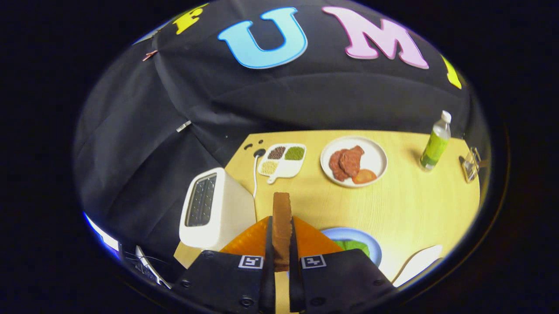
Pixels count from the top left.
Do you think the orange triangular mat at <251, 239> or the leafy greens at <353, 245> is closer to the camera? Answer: orange triangular mat
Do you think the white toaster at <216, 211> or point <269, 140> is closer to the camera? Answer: white toaster at <216, 211>
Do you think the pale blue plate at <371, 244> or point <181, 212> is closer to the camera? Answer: pale blue plate at <371, 244>
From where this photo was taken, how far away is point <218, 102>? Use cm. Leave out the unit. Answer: 59.4
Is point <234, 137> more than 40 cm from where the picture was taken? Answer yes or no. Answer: yes
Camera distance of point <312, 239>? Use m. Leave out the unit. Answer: 0.095
